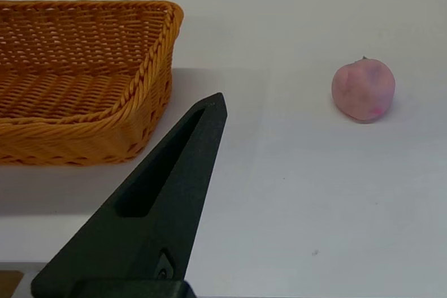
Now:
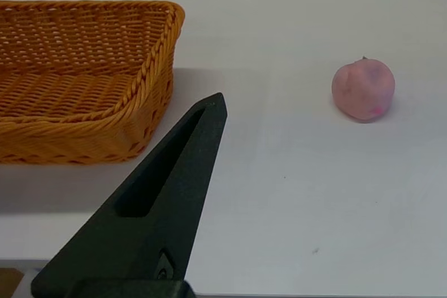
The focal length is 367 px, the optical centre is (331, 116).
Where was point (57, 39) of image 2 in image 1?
[55, 39]
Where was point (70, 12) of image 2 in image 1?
[68, 12]
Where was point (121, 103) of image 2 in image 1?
[119, 104]
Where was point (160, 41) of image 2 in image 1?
[159, 41]
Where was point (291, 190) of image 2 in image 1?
[290, 191]
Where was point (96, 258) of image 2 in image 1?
on the gripper
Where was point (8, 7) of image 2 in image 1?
[5, 7]
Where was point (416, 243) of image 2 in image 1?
[417, 245]
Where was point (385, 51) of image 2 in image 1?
[385, 50]
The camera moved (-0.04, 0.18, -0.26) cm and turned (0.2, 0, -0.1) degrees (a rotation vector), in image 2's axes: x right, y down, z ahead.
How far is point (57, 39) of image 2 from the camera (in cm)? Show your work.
In image 1: (55, 39)
Lens distortion: small
With the camera's turn undone = (55, 39) rotated by (-0.2, 0, 0.1) degrees = (55, 40)
Disparity in x = 55 - 57 = -2 px, too small to triangulate
Estimated depth ≈ 42.2 cm
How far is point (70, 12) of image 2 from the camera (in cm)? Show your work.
In image 1: (68, 12)
Lens distortion: small
With the camera's turn undone = (68, 12) rotated by (-0.2, 0, 0.1) degrees = (68, 13)
Disparity in x = 68 - 70 = -2 px, too small to triangulate
Estimated depth ≈ 40.6 cm
